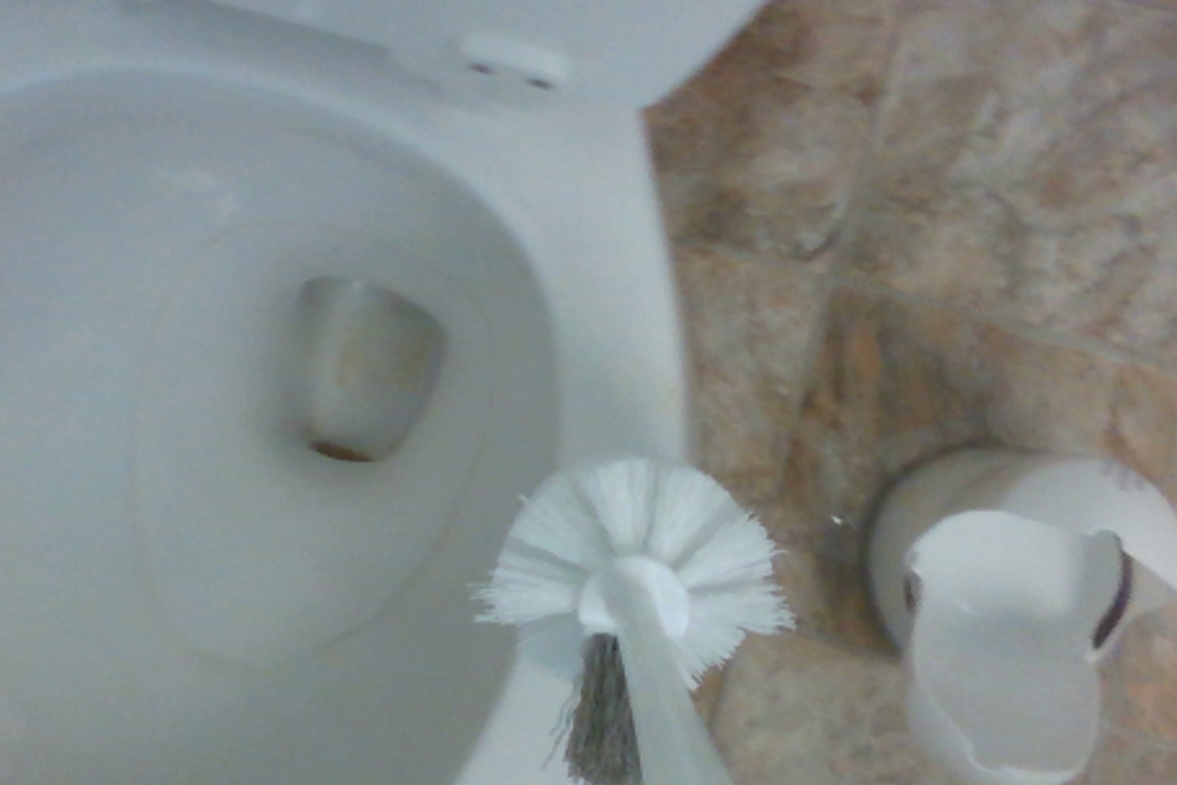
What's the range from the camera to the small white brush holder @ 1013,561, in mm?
It's about 724 mm away.
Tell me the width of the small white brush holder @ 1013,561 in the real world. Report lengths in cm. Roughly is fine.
I'd say 13 cm.
